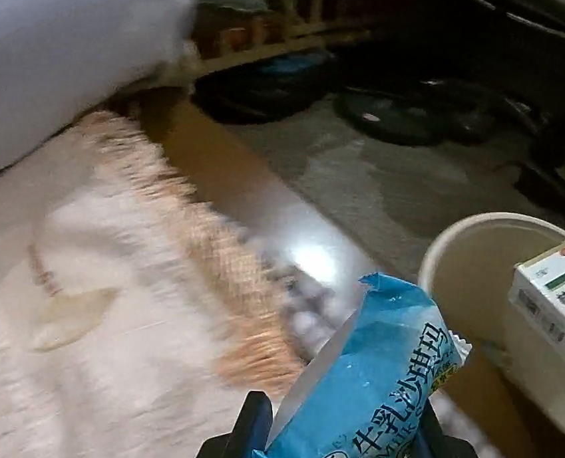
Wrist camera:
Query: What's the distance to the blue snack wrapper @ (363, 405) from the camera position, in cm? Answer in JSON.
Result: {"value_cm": 9.0}
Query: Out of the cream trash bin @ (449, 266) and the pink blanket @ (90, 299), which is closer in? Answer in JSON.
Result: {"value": "pink blanket"}
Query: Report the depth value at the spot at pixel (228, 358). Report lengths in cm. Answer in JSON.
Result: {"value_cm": 19.8}
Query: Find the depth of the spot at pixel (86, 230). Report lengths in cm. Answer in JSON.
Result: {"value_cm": 25.8}
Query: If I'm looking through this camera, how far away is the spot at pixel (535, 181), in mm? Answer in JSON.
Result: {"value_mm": 932}
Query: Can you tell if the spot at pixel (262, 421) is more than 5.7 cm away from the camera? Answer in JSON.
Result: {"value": true}
